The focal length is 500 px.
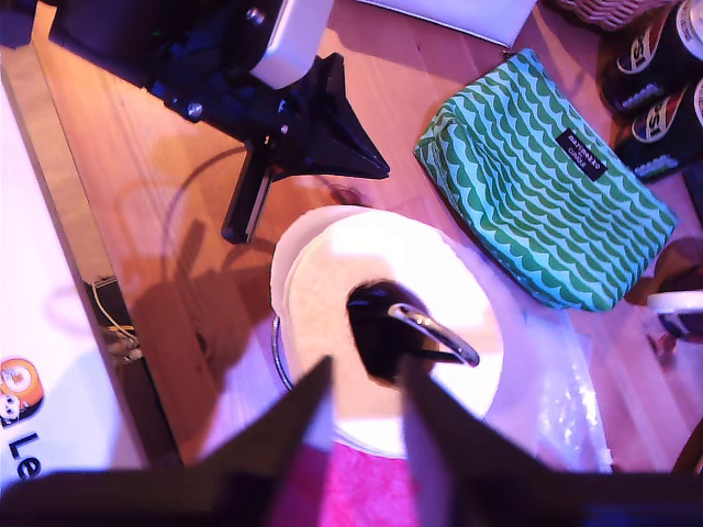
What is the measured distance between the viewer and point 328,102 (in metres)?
0.299

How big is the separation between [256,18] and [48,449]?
34.5 centimetres

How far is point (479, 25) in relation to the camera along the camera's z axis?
0.463 meters

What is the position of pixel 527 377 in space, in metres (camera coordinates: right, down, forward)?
(0.147, 0.096, 0.433)

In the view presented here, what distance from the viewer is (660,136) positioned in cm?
41.4

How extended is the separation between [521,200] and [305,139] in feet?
0.752

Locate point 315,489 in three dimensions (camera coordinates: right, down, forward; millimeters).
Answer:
(-9, 47, 105)

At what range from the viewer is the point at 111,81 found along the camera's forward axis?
1.414ft

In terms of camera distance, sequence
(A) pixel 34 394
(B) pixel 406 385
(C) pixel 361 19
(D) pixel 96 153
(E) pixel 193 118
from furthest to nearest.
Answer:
(C) pixel 361 19, (D) pixel 96 153, (A) pixel 34 394, (E) pixel 193 118, (B) pixel 406 385

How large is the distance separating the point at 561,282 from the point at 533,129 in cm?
14.7

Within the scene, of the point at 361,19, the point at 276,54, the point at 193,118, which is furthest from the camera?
the point at 361,19

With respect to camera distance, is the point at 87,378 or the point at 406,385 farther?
the point at 87,378

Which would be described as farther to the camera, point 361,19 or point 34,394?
point 361,19

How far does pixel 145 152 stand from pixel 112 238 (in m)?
0.079

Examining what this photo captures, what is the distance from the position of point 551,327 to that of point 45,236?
0.435 metres

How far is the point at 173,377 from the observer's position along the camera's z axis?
0.402 metres

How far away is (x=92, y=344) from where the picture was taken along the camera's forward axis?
0.392 meters

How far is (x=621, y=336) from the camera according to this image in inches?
17.94

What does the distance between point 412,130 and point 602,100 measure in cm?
19.3

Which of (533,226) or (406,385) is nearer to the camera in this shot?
(406,385)

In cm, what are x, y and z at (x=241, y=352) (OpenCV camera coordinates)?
(-9.7, 7.2, 41.1)

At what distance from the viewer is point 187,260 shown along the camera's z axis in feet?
1.366

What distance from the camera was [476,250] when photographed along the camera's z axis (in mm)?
449
